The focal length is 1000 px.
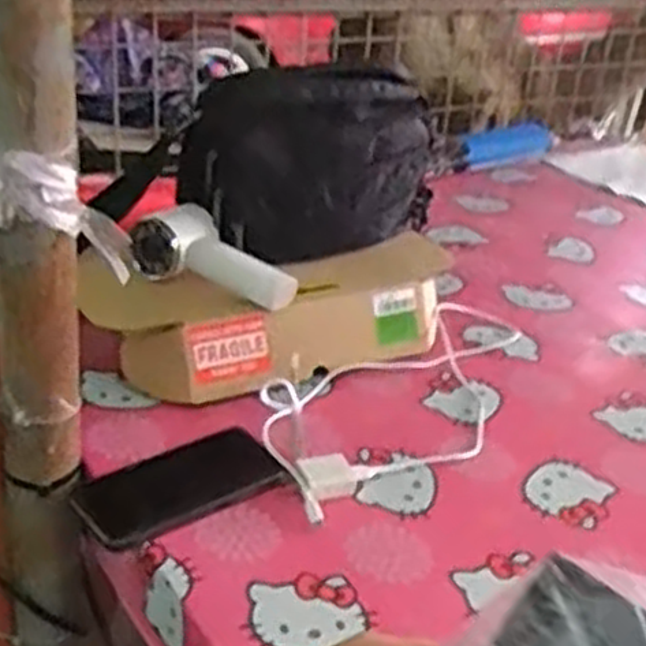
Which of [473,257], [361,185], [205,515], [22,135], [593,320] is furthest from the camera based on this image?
[473,257]

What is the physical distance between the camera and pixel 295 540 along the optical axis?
2.410 ft

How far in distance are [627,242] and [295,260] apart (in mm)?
556

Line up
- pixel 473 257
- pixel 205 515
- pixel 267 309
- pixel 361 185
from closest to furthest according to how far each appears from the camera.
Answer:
1. pixel 205 515
2. pixel 267 309
3. pixel 361 185
4. pixel 473 257

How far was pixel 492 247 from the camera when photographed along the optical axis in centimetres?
127.1

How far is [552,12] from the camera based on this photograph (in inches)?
66.24

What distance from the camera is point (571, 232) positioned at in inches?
52.96

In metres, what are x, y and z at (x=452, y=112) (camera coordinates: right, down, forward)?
(0.208, -0.333, 1.619)

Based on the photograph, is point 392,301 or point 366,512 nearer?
point 366,512

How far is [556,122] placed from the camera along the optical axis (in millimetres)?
1786

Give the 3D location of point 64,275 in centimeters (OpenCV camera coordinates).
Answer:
(-17.8, -3.2, 68.9)

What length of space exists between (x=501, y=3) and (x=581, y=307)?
2.169ft

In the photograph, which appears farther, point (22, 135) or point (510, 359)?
point (510, 359)

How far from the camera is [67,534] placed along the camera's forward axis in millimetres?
806

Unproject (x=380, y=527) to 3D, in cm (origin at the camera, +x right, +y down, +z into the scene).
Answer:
(4.4, 15.8, 75.8)

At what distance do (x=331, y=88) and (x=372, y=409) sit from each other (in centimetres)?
31.2

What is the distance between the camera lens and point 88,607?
84.0cm

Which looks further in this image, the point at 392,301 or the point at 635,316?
the point at 635,316

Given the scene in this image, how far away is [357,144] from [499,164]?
60.7cm

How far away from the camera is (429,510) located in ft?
2.573

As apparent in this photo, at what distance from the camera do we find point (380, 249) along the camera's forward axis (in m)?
1.025

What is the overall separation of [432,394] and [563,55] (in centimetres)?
101.7

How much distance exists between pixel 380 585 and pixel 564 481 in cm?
21.4
